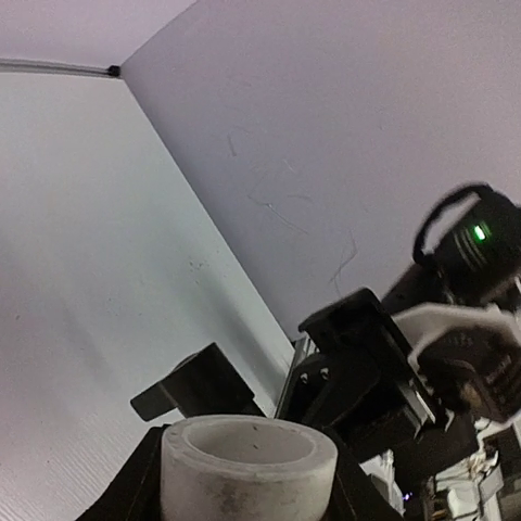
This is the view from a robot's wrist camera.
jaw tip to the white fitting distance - 3 cm
